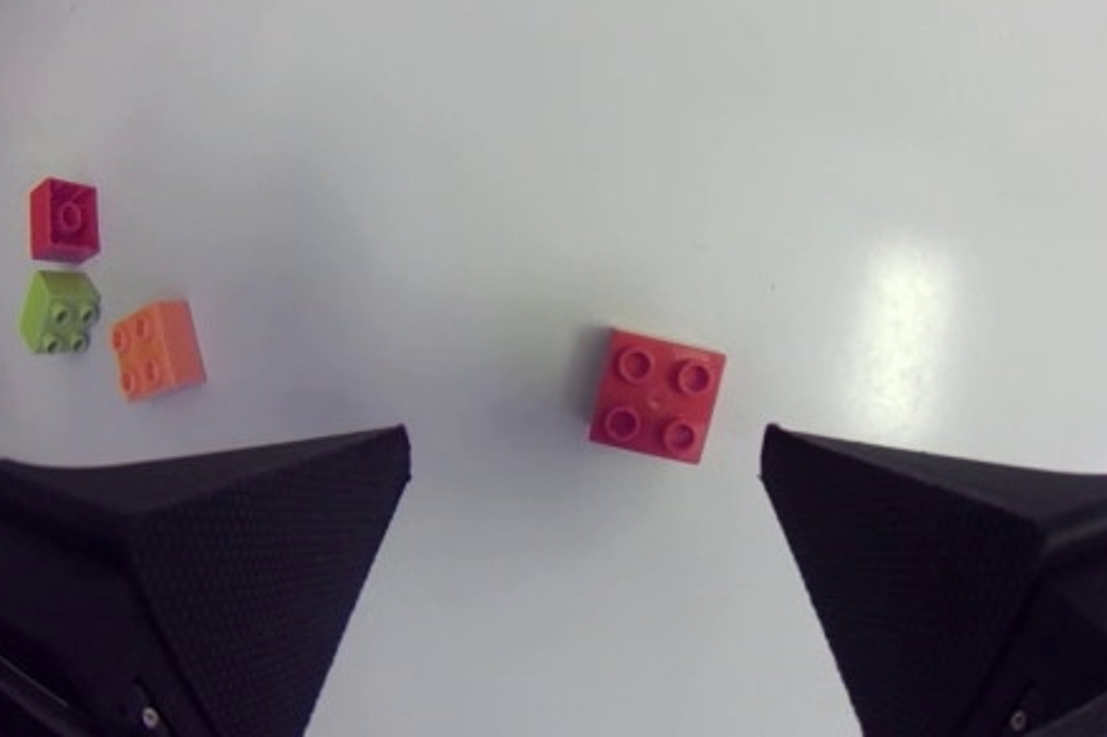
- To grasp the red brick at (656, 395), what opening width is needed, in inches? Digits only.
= 1.2
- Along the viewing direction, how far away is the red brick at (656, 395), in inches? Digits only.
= 6.0
